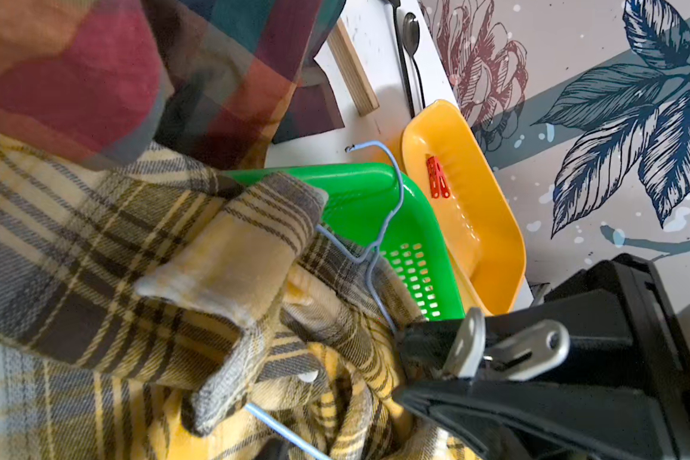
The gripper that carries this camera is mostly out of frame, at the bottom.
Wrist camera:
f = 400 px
Prompt: Left or right: which way must the jaws travel to line up with the white clothespin at (507,351)?
Response: right

Prompt: How far does the hand have to reach forward to get level with the white clothespin at (507,351)? (in mm)
Response: 41

